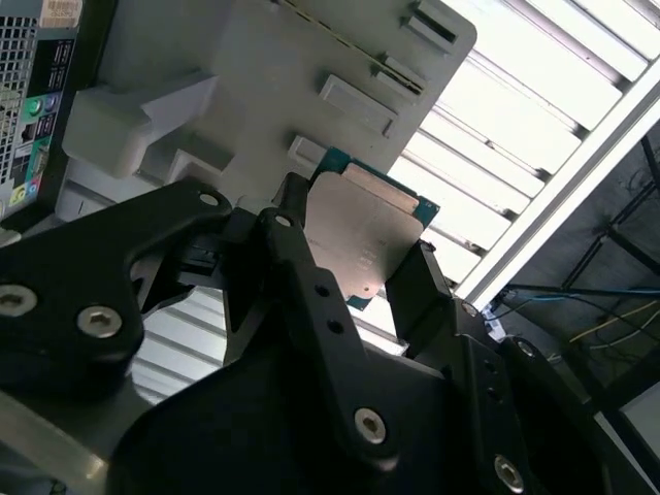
the spot at (431, 187) or the cpu located at (366, 233) nearer to camera
The cpu located at (366, 233)
the spot at (244, 404) or the grey fixture plate located at (258, 62) nearer to camera
The spot at (244, 404)
the spot at (312, 326) or the spot at (260, 35) nearer to camera
The spot at (312, 326)
